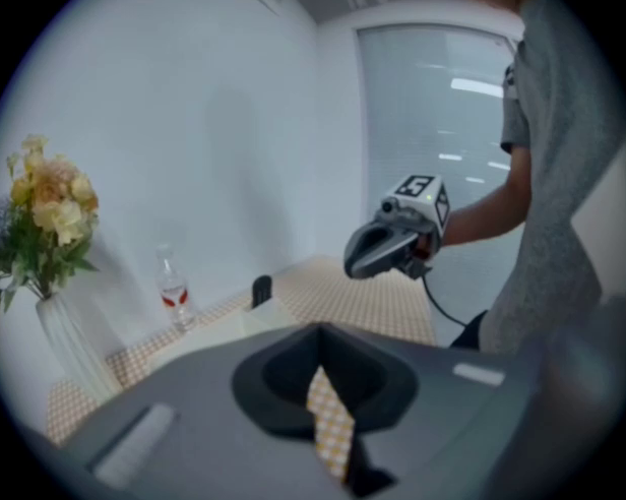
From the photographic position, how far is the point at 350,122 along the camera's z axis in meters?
0.668

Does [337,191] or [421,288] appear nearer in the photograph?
[421,288]

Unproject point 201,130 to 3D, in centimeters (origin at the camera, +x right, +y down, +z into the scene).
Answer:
(-30.9, -32.7, 30.3)

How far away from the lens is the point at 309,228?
847 millimetres

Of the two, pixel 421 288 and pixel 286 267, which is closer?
pixel 421 288

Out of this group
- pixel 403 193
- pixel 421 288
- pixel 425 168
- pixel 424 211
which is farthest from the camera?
pixel 425 168

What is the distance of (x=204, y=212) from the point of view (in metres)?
0.373

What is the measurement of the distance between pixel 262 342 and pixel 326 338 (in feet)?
0.142

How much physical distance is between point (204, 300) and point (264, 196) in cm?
41.1

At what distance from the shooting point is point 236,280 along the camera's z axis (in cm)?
49.6

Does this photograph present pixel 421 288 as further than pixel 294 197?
No

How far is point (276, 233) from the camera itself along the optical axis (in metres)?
0.638

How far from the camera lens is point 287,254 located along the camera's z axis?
716 mm

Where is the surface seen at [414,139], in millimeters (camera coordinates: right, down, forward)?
(493, -541, 565)

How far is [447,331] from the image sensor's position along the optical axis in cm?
69.4

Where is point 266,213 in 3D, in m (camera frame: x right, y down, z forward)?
(-0.180, -0.140, 0.574)

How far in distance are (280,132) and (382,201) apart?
0.583 m

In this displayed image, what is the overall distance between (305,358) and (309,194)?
31.50 inches

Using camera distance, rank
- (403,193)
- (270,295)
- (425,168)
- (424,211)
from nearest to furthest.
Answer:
(424,211)
(403,193)
(270,295)
(425,168)

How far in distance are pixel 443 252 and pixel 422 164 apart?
1.494 feet

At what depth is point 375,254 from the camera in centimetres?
17.1

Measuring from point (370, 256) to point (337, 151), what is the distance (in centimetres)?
79.2

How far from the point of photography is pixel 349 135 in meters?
0.692
